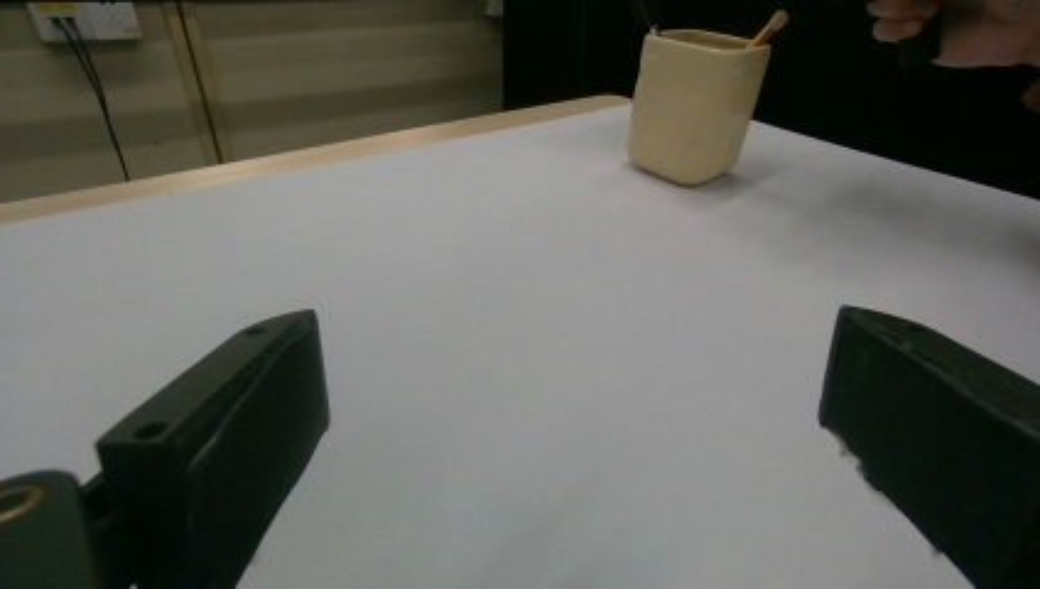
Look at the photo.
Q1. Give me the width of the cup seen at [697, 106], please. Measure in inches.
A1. 3.7 in.

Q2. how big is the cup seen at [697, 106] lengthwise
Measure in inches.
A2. 5.4 in.

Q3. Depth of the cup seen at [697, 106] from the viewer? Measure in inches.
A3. 16.3 in.

